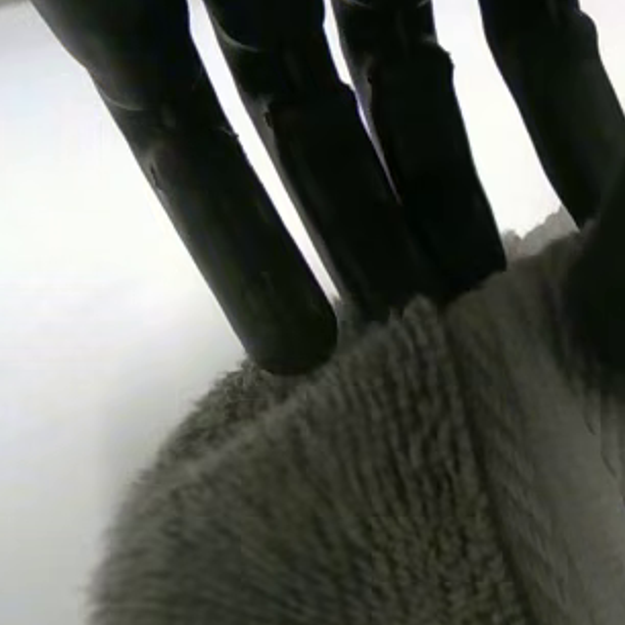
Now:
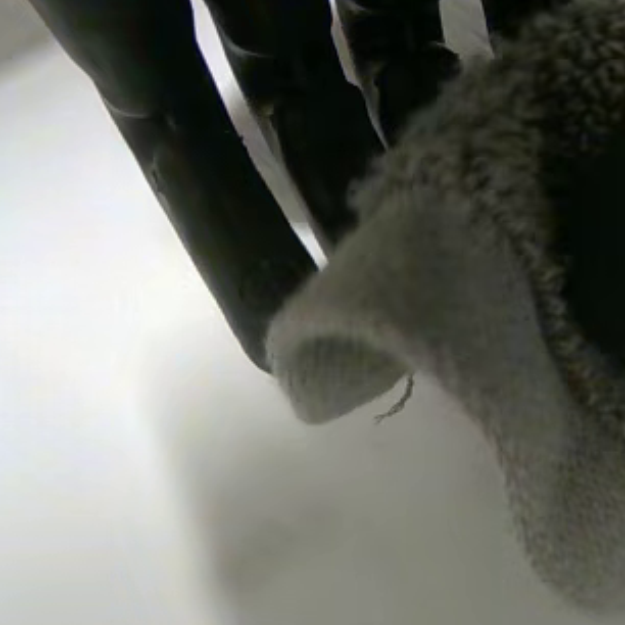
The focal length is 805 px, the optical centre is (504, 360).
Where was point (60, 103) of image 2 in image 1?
out of view
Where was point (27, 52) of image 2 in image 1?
out of view
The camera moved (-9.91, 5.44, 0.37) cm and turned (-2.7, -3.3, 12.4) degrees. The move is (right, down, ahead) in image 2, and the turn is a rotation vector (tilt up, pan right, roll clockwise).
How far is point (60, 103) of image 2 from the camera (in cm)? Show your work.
In image 1: out of view, so can't triangulate
Depth by eye ≈ 48.5 cm
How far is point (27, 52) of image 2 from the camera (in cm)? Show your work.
In image 1: out of view, so can't triangulate
Depth by eye ≈ 57.6 cm
